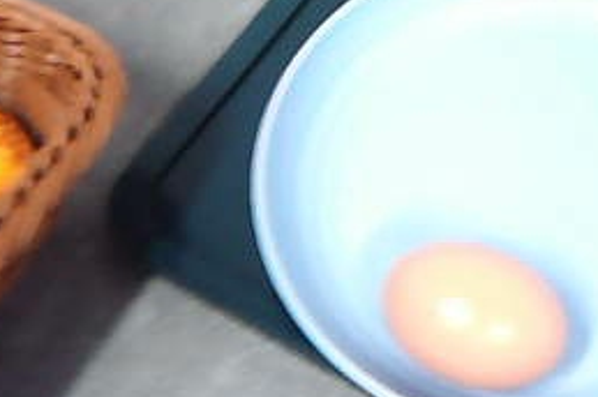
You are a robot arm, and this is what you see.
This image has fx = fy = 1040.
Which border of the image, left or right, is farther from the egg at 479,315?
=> left
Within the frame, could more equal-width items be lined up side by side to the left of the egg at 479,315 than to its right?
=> yes
